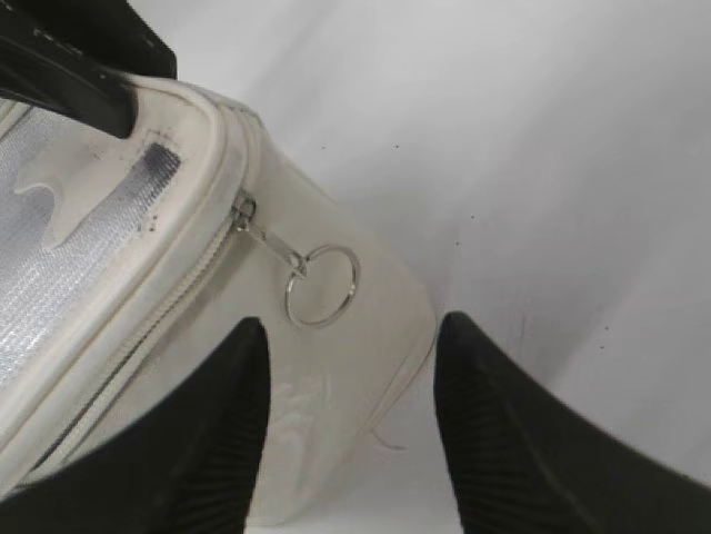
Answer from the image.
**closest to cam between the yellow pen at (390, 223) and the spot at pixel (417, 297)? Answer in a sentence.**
This image doesn't seem to have a yellow pen in it.

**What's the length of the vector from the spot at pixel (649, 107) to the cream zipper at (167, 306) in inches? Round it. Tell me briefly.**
9 in

